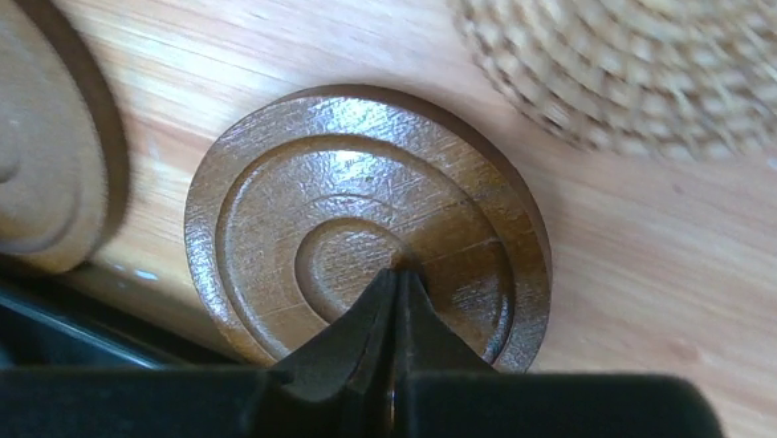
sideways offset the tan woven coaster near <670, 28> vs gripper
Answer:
5.8 centimeters right
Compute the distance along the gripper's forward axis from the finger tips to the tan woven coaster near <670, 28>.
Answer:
1.6 centimeters
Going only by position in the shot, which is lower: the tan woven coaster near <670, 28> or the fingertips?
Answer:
the fingertips
